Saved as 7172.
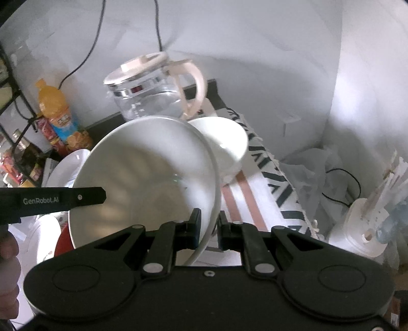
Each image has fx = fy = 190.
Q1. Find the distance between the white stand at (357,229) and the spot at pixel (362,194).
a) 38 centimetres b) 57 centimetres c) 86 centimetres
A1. a

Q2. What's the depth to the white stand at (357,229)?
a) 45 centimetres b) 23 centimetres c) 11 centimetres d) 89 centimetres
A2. a

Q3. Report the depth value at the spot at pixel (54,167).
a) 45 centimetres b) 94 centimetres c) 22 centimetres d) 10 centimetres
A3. a

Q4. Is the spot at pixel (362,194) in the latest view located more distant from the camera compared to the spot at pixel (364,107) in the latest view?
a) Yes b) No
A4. a

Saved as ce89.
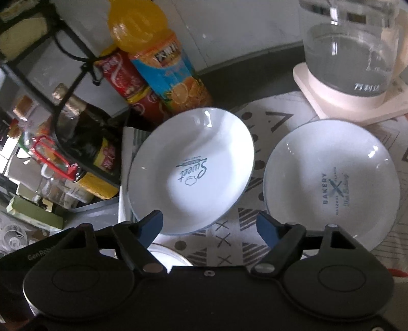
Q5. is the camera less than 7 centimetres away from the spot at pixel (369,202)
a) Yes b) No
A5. b

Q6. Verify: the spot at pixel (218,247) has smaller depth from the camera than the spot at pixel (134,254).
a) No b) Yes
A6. a

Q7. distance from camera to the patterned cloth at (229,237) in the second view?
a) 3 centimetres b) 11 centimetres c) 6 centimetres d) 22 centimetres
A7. d

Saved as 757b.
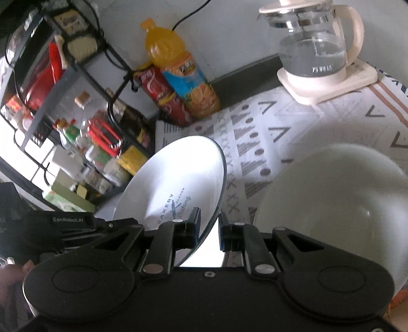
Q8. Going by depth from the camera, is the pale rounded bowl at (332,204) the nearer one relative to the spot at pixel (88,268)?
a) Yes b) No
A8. b

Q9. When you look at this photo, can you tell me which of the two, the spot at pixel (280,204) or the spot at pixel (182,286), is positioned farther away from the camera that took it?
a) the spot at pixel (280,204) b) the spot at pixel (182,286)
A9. a

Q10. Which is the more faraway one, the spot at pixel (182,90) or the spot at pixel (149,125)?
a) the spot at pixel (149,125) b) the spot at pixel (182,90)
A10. a

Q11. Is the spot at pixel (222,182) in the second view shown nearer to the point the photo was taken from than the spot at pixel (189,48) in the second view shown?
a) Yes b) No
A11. a

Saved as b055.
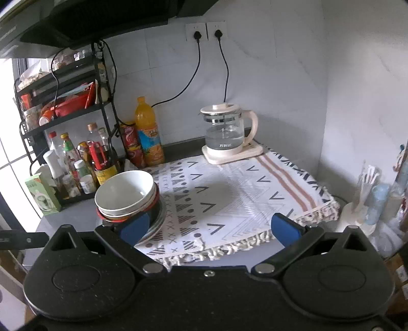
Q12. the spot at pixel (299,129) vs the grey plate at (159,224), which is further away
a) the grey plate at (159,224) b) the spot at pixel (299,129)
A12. b

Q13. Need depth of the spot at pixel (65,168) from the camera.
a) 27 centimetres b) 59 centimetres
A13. b

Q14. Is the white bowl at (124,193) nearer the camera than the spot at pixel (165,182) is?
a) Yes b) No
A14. a

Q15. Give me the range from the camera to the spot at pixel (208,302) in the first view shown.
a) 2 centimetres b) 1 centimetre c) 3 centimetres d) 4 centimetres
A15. d

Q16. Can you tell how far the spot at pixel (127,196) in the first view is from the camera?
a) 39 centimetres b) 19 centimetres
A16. b

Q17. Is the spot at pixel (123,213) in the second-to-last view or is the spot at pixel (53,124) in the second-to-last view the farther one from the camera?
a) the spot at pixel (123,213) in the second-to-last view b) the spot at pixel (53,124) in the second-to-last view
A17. b

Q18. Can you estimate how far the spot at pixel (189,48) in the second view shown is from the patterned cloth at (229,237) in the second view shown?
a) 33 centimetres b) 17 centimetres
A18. a

